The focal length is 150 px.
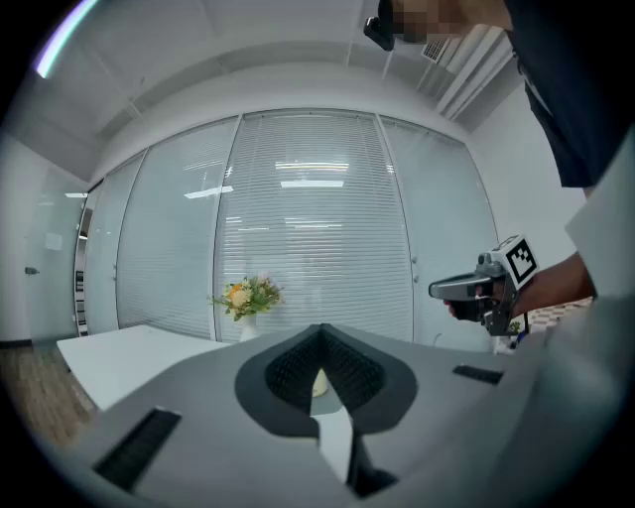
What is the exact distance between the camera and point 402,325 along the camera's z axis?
64.2cm

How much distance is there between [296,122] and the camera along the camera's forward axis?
0.799 m

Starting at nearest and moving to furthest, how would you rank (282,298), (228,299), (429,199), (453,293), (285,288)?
(453,293) < (228,299) < (282,298) < (285,288) < (429,199)

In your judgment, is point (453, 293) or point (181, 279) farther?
point (181, 279)

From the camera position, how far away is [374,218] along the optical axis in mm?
719

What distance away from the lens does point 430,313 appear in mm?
646

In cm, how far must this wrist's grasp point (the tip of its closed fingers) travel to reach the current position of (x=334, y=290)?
56.6

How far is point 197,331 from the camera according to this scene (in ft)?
1.948

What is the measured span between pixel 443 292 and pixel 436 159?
1.222 metres

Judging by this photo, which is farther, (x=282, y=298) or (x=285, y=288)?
(x=285, y=288)

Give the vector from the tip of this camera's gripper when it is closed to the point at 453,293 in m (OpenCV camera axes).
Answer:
(0.180, 0.001, 0.049)

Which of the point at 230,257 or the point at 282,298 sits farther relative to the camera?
the point at 230,257

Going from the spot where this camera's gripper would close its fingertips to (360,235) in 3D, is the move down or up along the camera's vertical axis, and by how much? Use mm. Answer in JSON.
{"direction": "up", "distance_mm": 142}

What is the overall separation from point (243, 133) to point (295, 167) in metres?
0.491

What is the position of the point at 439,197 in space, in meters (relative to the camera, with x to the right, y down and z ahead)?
(0.773, -0.357, 0.761)

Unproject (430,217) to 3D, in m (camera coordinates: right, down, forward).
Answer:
(0.653, -0.210, 0.732)

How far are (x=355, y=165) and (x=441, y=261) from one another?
0.729m

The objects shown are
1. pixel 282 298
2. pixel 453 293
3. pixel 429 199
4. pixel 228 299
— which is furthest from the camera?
pixel 429 199

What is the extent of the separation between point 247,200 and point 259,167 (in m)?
0.218

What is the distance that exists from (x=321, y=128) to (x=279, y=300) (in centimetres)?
104.0

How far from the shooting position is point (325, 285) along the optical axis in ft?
2.175

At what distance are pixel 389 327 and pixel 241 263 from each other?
776 millimetres

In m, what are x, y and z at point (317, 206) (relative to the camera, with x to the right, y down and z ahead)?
(-0.003, -0.233, 0.715)

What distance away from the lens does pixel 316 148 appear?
2.525ft

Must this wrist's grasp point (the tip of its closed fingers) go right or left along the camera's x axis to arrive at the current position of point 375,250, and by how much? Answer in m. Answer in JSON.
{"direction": "right", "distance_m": 0.273}

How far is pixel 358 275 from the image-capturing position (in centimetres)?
67.3

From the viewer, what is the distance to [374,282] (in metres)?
0.670
